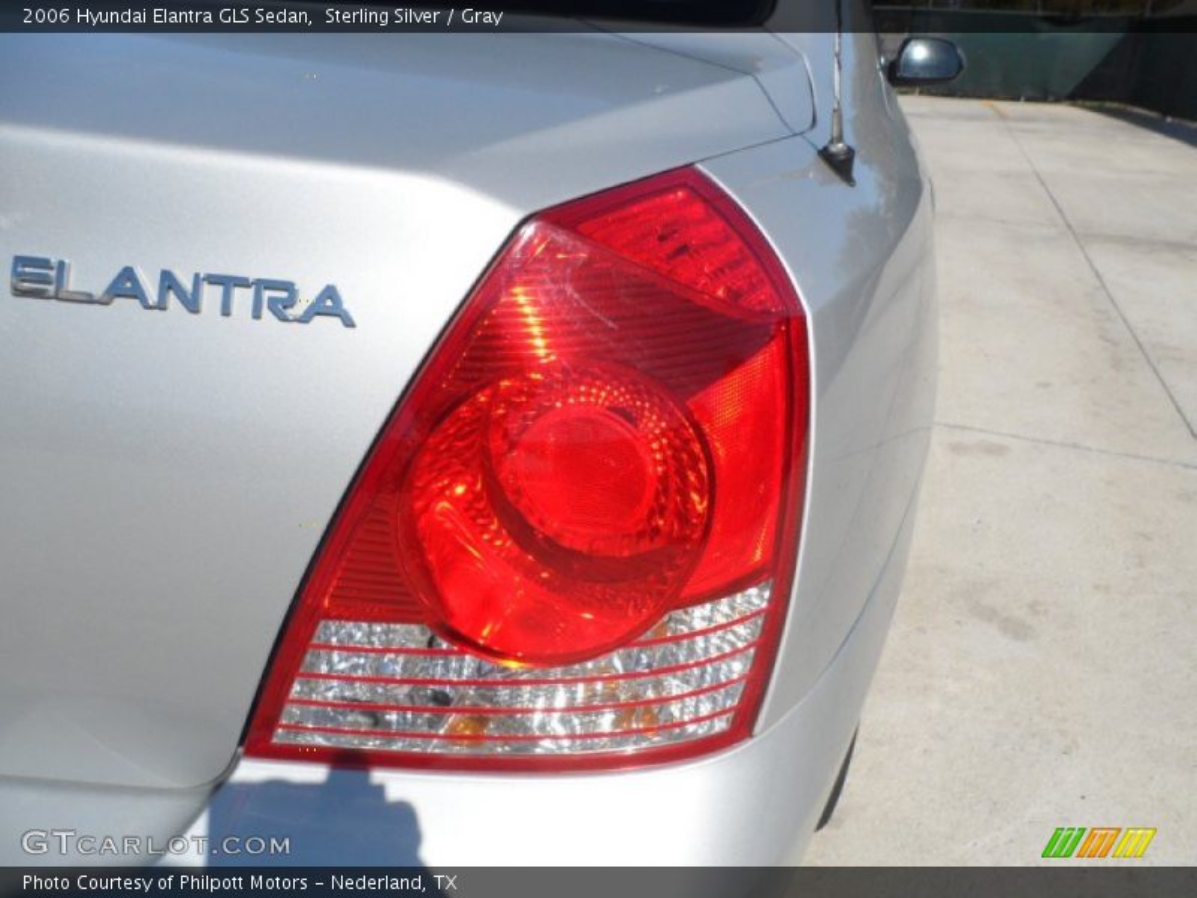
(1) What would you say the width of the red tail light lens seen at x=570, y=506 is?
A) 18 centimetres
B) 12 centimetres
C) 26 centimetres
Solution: C
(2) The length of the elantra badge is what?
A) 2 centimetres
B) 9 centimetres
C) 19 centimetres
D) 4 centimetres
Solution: C
